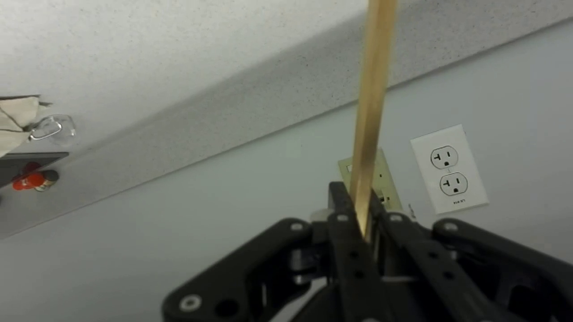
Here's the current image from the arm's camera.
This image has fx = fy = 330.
[request] Of the spot at pixel (207, 27) and the spot at pixel (306, 70), which is a longer way from the camera? Answer in JSON.
[reply] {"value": "spot at pixel (306, 70)"}
[request] What's the 3D distance the spot at pixel (50, 139) to the spot at pixel (306, 70)? Answer in centimeters. Answer in JSON.
[reply] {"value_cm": 38.9}
[request] Find the real distance, not the image one, between the spot at pixel (235, 96) and the spot at pixel (23, 220). Answer in centimeters. Answer in JSON.
[reply] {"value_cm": 62.9}
[request] So how far away from us is the spot at pixel (235, 96) in this picture? Answer in centimeters. Answer in JSON.
[reply] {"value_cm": 53.3}
[request] depth of the spot at pixel (50, 139)
Answer in centimeters. Answer in JSON.
[reply] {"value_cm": 48.1}
[request] the depth at the spot at pixel (443, 276)? Answer in centimeters. Answer in JSON.
[reply] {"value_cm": 8.8}
[request] how far away is the spot at pixel (443, 276) from the spot at pixel (207, 27)
Answer in centimeters. Answer in JSON.
[reply] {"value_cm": 33.9}
[request] Estimate how far from the lens the spot at pixel (65, 58) is. Answer in centimeters. Answer in JSON.
[reply] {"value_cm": 32.7}
